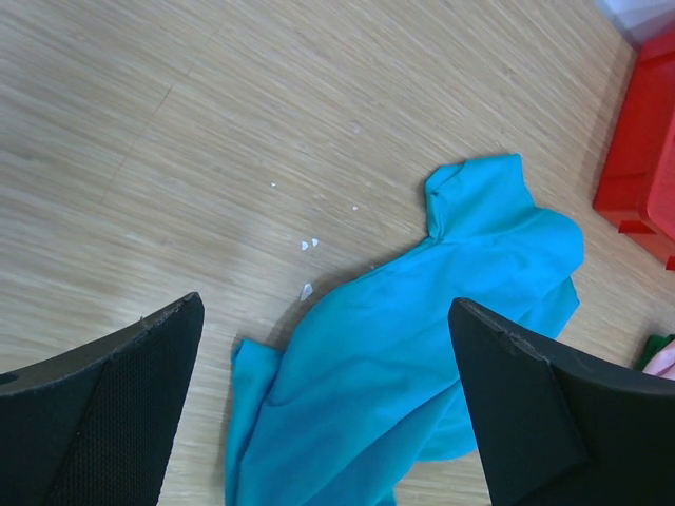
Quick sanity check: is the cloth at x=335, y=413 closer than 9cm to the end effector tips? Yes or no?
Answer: No
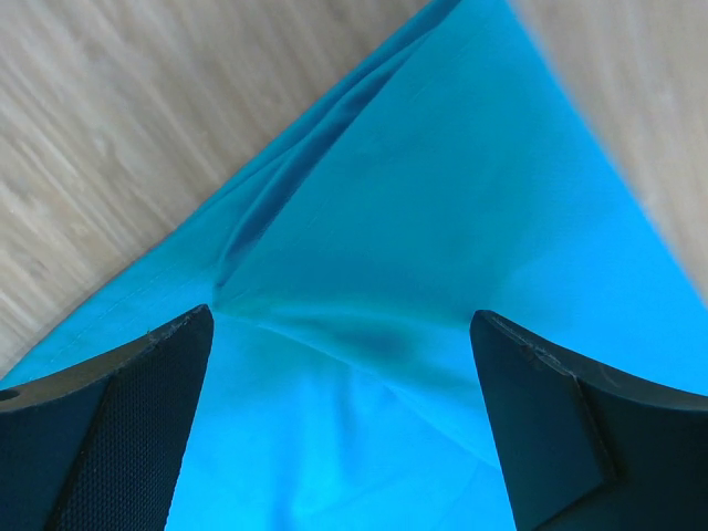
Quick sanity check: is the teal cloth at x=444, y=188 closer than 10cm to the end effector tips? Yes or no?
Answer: Yes
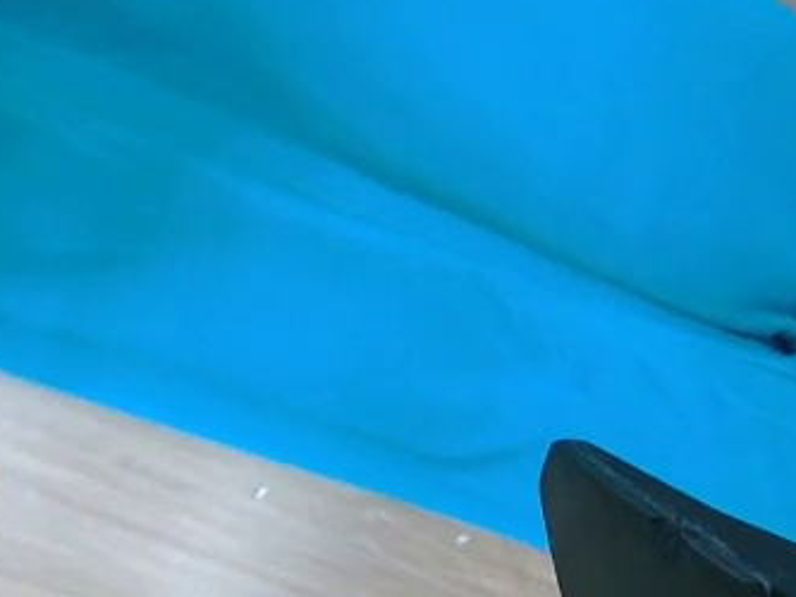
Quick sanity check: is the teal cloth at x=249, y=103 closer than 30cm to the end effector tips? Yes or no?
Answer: Yes
